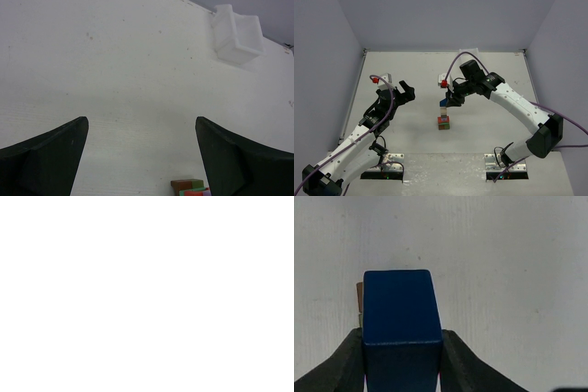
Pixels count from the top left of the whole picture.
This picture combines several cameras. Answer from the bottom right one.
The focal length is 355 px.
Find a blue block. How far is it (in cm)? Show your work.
Location: (400, 330)
Edge pixels: (362, 337), (442, 334)
Size in the image = sqrt((442 - 362)**2 + (337 - 334)**2) = 80 px
Physical size ~ 3.0 cm
Distance = focal length * physical size / size in the image = 355 * 3.0 / 80 = 13.3 cm
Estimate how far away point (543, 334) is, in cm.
36.9
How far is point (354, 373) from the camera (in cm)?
10.8
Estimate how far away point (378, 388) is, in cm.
14.4
